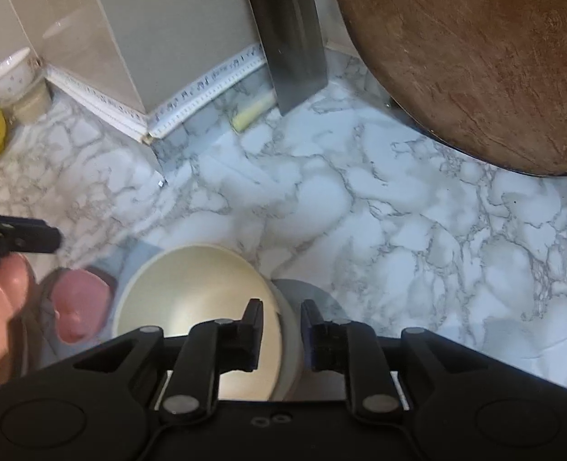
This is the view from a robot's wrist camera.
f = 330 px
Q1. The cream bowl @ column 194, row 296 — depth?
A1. about 197 mm

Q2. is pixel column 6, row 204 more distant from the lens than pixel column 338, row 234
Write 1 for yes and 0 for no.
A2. 1

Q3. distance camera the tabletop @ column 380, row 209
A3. about 315 mm

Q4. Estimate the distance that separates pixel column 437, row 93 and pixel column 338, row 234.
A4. about 176 mm

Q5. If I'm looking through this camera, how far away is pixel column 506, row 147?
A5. about 302 mm

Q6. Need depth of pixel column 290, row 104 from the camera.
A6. about 397 mm

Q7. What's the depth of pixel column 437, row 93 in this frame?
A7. about 297 mm

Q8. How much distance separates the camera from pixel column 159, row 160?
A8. about 339 mm

